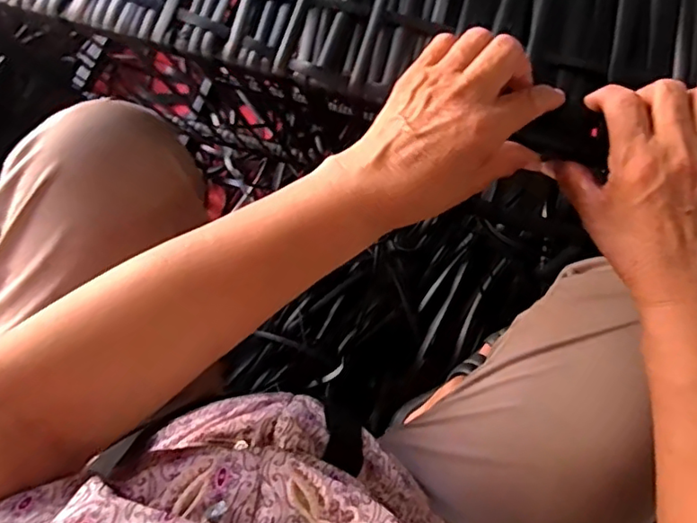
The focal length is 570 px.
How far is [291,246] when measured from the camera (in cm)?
33.3

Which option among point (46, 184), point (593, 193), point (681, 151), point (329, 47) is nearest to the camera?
point (681, 151)

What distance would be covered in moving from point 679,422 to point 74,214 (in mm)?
419

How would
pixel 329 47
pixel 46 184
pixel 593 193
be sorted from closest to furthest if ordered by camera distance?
1. pixel 593 193
2. pixel 329 47
3. pixel 46 184

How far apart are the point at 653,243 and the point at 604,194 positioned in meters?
0.04

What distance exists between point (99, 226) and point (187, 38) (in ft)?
0.51

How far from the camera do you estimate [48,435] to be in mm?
301

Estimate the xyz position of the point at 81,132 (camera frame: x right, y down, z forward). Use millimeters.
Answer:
(-195, -98, 435)

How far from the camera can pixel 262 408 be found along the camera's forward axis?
1.375 ft

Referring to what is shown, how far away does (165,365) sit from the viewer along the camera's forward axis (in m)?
0.33

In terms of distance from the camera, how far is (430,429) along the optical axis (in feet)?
1.57

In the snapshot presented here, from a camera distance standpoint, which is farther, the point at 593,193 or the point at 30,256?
the point at 30,256

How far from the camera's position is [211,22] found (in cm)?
41.1

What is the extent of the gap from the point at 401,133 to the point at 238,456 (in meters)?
0.20

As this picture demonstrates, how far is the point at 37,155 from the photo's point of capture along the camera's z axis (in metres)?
0.44

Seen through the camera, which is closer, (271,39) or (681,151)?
(681,151)

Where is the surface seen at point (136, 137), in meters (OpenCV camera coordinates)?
(-0.163, -0.099, 0.455)

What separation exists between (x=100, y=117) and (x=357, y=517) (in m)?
0.34

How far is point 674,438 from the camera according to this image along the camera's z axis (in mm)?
312

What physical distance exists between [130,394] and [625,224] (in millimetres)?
290

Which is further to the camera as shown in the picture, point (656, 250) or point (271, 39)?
point (271, 39)

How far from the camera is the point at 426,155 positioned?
0.32m

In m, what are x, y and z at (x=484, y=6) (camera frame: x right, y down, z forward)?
(0.098, -0.184, 0.382)
